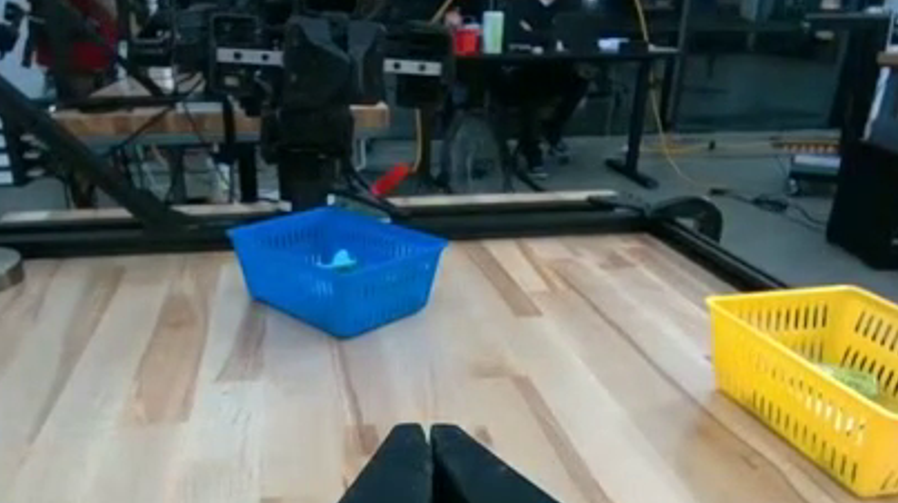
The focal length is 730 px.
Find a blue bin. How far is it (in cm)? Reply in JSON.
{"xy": [344, 301], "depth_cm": 52.4}
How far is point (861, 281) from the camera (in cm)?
294.5
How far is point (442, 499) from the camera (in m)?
0.087
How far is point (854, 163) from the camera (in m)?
3.302
